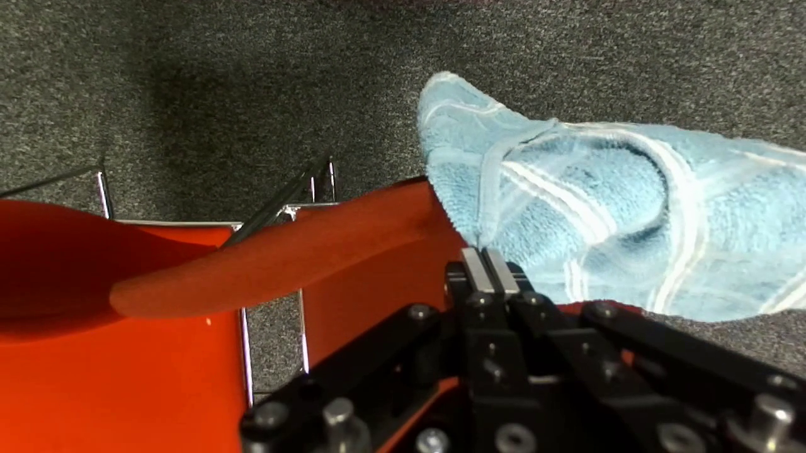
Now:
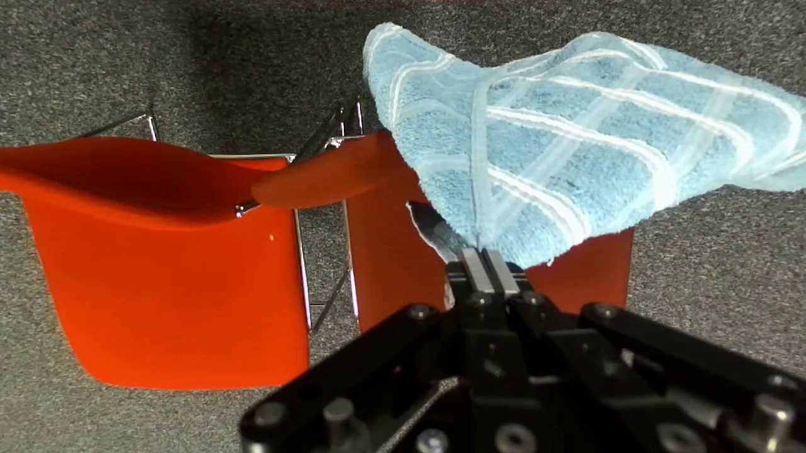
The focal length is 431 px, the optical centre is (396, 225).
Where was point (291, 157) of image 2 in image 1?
[237, 226]
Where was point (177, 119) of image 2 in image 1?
[130, 175]
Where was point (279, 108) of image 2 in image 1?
[244, 166]
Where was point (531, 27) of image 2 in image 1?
[515, 91]
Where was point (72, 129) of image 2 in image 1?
[10, 182]
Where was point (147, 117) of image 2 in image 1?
[97, 172]
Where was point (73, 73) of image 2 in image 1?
[18, 124]
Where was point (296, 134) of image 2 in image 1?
[261, 194]
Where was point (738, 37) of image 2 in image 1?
[729, 108]
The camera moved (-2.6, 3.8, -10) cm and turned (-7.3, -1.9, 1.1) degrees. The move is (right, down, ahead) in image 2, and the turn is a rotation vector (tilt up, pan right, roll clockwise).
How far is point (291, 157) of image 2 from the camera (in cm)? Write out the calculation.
In image 1: (237, 226)
Lens distortion: small
Corrected for the turn = (237, 226) rotated by (7.3, 1.9, -1.1) degrees = (251, 174)
Disparity in x = 251 - 291 = -40 px
Pixels from centre = 251 - 396 = -145 px
Depth = (focal length * move right - pixels from centre * move ahead) / disparity = (431 * (-2.6) - (-145) * (-10)) / (-40) = (-1120.6 - 1450) / (-40) = -2570.6 / (-40) = 64.3 cm
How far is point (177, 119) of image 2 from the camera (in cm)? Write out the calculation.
In image 1: (130, 175)
Lens distortion: small
Corrected for the turn = (130, 175) rotated by (7.3, 1.9, -1.1) degrees = (142, 125)
Disparity in x = 142 - 177 = -35 px
Pixels from centre = 142 - 396 = -254 px
Depth = (focal length * move right - pixels from centre * move ahead) / disparity = (431 * (-2.6) - (-254) * (-10)) / (-35) = (-1120.6 - 2540) / (-35) = -3660.6 / (-35) = 104.6 cm
